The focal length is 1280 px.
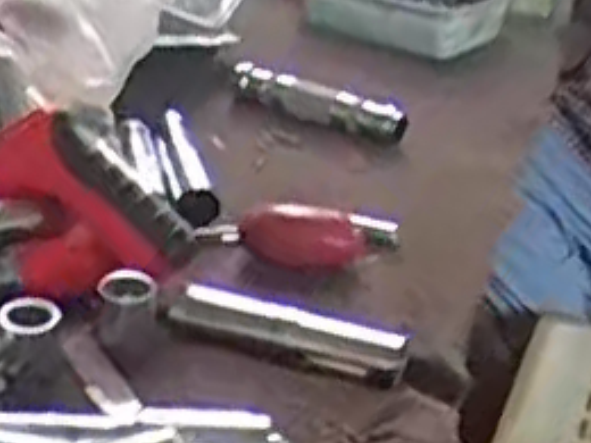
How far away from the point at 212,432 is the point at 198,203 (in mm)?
243

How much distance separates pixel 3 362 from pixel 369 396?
0.599 feet

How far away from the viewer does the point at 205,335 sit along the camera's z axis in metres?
0.664

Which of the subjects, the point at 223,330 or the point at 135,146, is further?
the point at 135,146

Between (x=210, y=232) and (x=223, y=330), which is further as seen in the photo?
(x=210, y=232)

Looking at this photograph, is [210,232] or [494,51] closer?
[210,232]

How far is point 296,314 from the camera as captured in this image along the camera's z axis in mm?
660

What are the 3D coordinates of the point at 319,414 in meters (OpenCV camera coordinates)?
(0.012, 0.094, 0.616)

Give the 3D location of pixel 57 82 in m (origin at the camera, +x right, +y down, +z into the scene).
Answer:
(-0.145, -0.084, 0.778)

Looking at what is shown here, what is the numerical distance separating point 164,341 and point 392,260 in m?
0.165

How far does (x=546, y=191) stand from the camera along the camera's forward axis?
1.326m

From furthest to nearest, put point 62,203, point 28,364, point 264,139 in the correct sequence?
point 264,139 > point 62,203 > point 28,364

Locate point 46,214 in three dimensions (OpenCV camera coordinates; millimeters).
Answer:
(-137, -4, 701)

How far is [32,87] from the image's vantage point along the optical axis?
78.9 cm

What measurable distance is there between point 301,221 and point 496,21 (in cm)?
46.9

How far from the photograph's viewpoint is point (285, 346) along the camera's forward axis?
0.657 m

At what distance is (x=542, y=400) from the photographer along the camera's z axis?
133.9cm

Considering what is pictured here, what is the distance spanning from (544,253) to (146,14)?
0.682 m

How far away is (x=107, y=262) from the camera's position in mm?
692

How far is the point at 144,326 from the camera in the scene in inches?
26.15

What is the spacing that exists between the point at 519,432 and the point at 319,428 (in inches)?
31.48

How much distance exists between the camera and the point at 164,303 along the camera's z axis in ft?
2.225

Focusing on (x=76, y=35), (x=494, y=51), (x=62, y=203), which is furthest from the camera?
(x=494, y=51)
